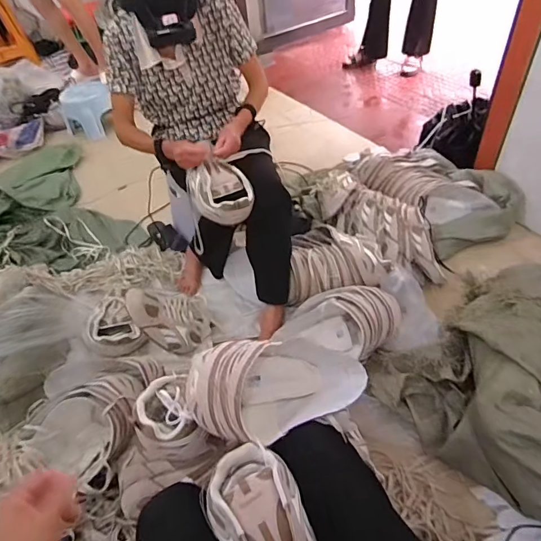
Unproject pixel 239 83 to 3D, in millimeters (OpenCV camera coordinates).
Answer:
(-99, -593, 1290)

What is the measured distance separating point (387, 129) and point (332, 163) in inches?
27.34

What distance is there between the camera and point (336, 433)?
629mm

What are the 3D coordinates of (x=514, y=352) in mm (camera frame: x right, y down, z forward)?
(493, 165, 823)

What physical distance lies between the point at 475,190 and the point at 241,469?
46.35 inches

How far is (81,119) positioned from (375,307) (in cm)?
183.4

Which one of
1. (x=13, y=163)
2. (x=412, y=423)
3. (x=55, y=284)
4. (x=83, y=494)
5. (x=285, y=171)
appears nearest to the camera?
(x=83, y=494)

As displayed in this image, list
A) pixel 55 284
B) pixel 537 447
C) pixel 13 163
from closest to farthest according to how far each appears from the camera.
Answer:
pixel 537 447 → pixel 55 284 → pixel 13 163

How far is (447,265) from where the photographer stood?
1302mm

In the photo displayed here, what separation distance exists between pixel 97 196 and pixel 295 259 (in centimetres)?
112.7

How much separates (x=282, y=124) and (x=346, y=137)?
1.302ft

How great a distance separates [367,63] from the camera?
2.531 metres

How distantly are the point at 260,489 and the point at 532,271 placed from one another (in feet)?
3.059

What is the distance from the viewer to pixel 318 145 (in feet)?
6.060

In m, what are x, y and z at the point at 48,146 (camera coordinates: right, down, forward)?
(-1.160, -0.648, 2.128)

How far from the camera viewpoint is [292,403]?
66.5cm

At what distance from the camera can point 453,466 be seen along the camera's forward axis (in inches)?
35.58

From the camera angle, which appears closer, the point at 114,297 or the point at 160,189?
the point at 114,297

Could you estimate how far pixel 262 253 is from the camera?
3.854 feet

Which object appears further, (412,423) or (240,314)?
(240,314)

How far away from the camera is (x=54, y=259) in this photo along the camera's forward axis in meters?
1.493

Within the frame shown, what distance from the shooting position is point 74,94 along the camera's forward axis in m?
2.158

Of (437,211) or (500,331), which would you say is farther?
(437,211)
